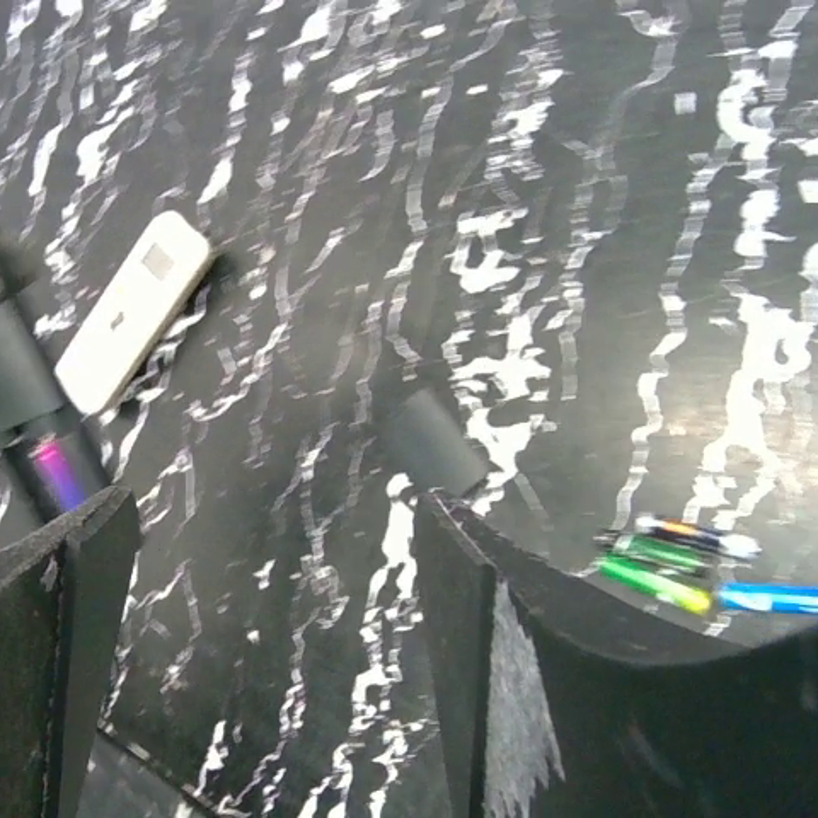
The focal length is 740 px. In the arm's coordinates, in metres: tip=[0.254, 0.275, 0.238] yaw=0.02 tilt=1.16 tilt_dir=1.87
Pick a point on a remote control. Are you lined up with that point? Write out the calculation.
Remote control: pixel (161, 273)
Going straight down, the gripper lands at: (549, 538)
Gap right in the picture ≈ -0.213 m
Gap up in the picture ≈ 0.165 m
Picture right, in the arm's axes = (cos(yaw), sin(yaw)) = (cos(0.02), sin(0.02)) = (1.000, 0.020)
Picture up, in the arm's axes = (-sin(yaw), cos(yaw)) = (-0.020, 1.000)
Move = gap right · picture right + gap up · picture up = -0.213 · (1.000, 0.020) + 0.165 · (-0.020, 1.000) = (-0.216, 0.161) m
Target = tip + move = (0.254, 0.275) + (-0.216, 0.161) = (0.038, 0.436) m
Length of the move = √((-0.216)² + 0.161²) = 0.269 m
Lined up (within 0.02 m)? 0.269 ≥ 0.02, so no
